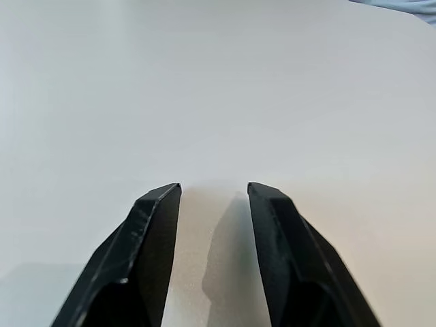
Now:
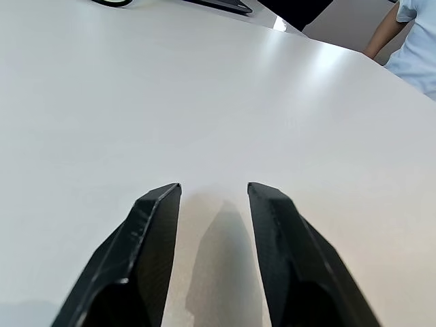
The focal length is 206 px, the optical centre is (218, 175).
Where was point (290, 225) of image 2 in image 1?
on the gripper
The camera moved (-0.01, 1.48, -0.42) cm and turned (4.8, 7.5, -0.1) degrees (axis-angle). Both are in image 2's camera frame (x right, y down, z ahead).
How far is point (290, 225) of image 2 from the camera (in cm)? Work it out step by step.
Match in image 1: it moves with the camera, so can't triangulate
Depth by eye ≈ 6.5 cm
